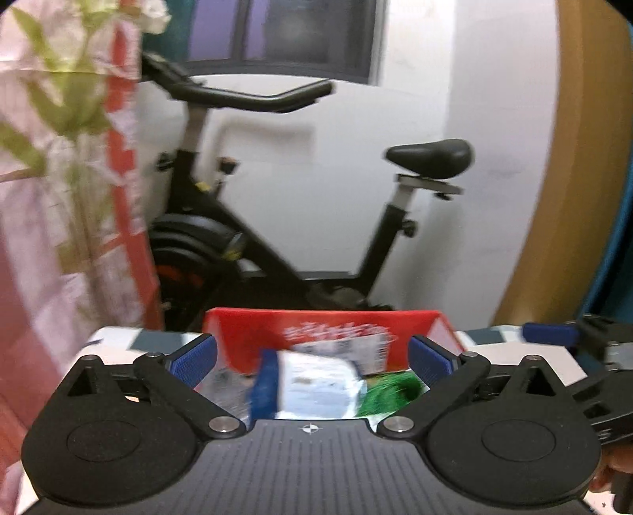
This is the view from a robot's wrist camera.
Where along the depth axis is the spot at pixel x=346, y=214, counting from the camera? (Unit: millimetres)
1073 mm.
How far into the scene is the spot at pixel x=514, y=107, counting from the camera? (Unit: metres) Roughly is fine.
0.55 m.
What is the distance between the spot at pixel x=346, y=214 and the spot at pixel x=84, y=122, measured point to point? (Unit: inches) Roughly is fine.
35 in.
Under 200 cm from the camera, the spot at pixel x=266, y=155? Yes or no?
Yes.
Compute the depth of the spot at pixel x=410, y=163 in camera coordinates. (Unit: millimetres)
707 mm.
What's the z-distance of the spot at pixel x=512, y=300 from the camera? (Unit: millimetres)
596 mm.
